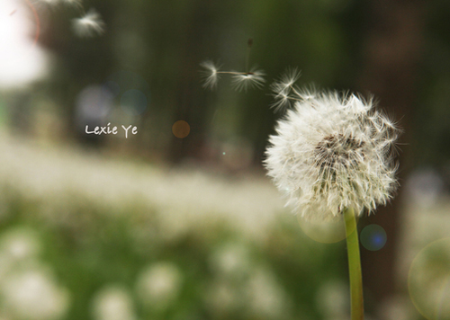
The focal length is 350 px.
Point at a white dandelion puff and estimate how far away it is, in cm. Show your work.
Location: (333, 155)
Edge pixels: (279, 88), (389, 198)
Size in pixels = √((389 − 279)² + (198 − 88)²) = 156 px
Real size ≈ 5.0 cm
Depth = focal length × real size / size in pixels = 350 × 5.0 / 156 = 11.2 cm
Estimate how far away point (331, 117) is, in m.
0.117
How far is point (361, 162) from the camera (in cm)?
11.0
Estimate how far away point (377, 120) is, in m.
0.121
